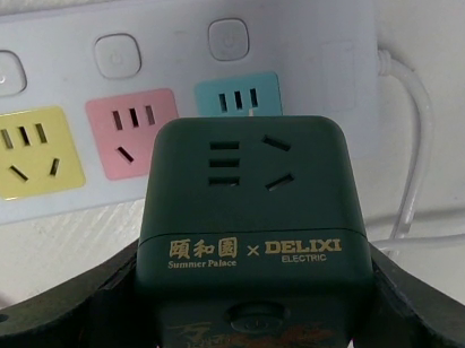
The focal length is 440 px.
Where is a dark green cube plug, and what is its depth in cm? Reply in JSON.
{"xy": [256, 277], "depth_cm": 9.8}
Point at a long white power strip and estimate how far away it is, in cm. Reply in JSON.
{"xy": [45, 107], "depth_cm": 16.6}
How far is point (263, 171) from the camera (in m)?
0.117
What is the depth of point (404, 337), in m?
0.082
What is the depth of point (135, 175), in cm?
18.3
